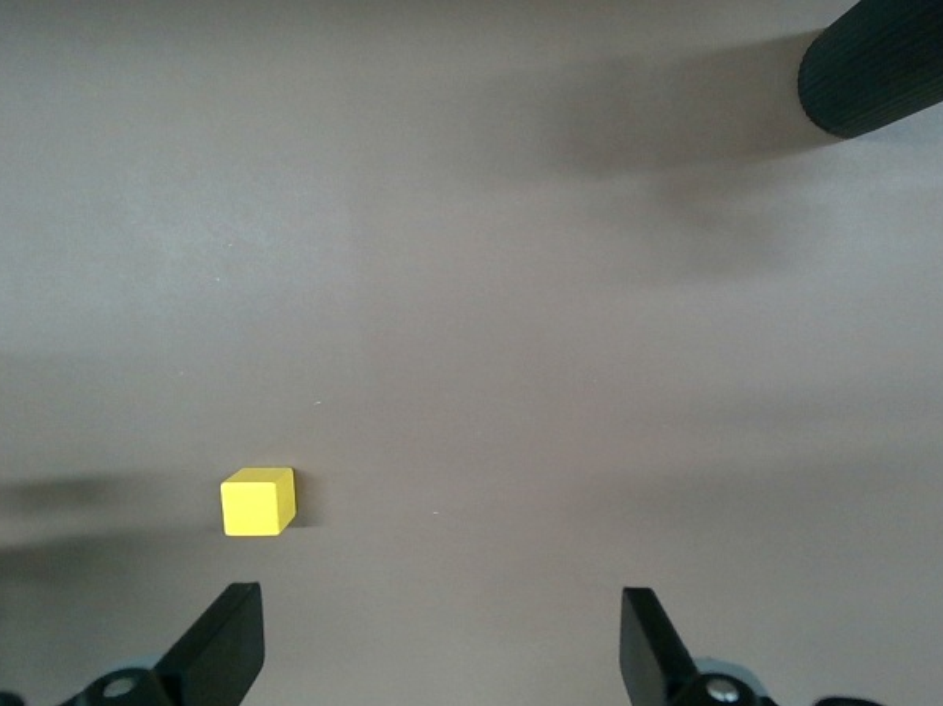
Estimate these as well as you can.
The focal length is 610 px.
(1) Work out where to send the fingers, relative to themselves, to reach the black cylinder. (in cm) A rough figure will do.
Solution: right 28 centimeters, up 24 centimeters, forward 25 centimeters
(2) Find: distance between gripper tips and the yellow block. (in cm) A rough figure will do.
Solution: 41 centimeters
